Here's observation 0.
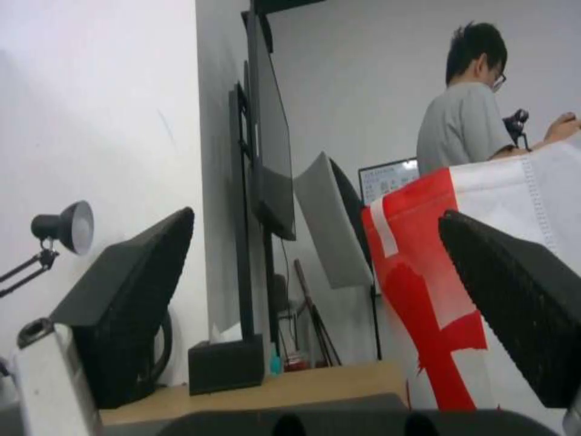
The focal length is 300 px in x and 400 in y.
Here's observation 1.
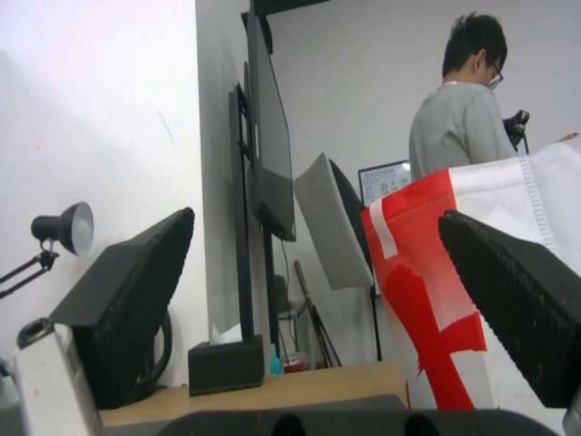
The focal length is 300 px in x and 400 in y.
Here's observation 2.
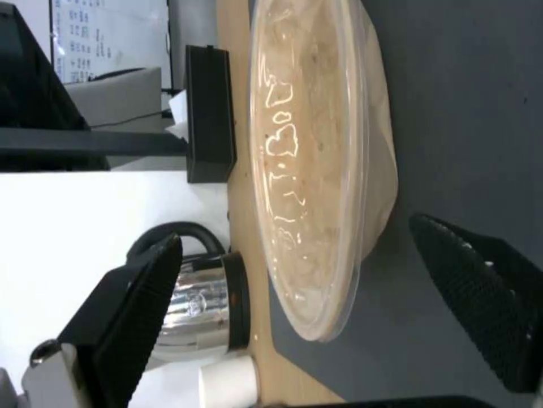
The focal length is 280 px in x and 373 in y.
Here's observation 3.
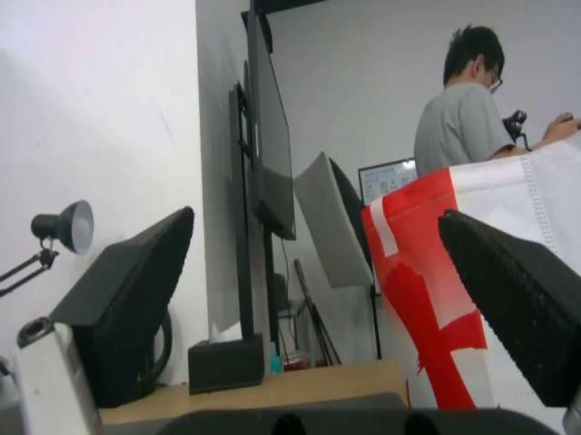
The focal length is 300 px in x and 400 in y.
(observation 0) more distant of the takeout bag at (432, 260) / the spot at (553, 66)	spot at (553, 66)
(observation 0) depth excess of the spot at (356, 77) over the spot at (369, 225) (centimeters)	272.6
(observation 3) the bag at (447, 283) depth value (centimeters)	32.5
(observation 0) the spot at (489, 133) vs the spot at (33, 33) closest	spot at (489, 133)
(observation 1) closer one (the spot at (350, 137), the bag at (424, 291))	bag at (424, 291)
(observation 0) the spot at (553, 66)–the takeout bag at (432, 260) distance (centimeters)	351.7
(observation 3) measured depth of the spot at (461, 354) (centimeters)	31.1
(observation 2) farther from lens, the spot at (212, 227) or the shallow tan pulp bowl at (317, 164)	spot at (212, 227)
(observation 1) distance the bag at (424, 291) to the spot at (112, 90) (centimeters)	119.0
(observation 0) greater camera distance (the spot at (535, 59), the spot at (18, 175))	spot at (535, 59)
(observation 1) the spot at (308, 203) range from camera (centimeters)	200.2
